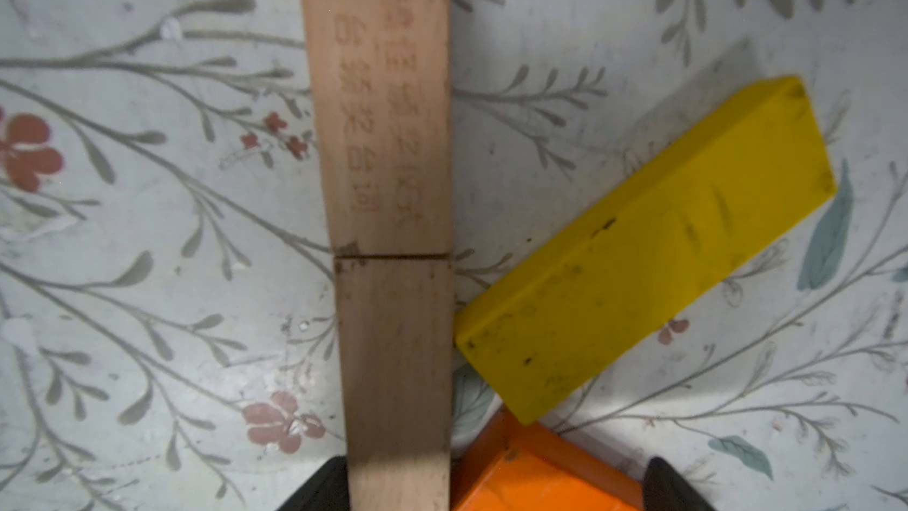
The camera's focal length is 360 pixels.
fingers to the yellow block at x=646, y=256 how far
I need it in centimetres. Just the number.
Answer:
6.4
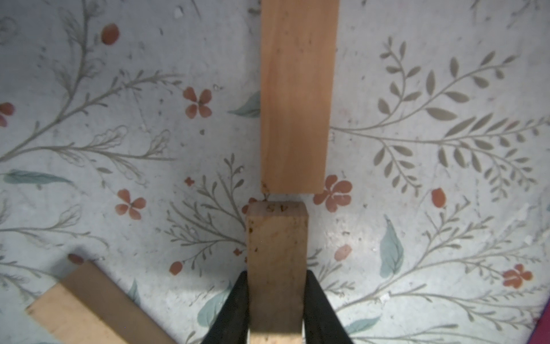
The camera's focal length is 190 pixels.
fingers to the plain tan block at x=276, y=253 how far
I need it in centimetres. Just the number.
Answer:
2.5
